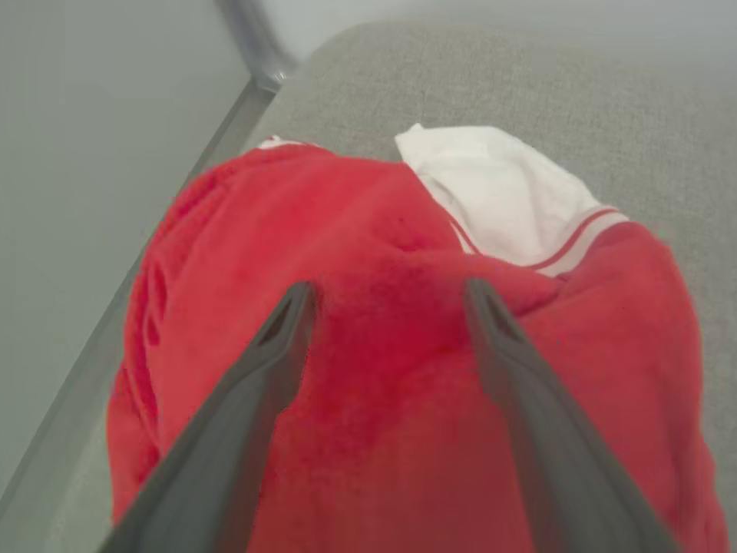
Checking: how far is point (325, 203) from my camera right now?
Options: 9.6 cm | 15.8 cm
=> 15.8 cm
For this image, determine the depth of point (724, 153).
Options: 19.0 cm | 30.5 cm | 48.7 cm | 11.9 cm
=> 19.0 cm
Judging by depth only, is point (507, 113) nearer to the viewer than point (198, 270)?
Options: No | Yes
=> No
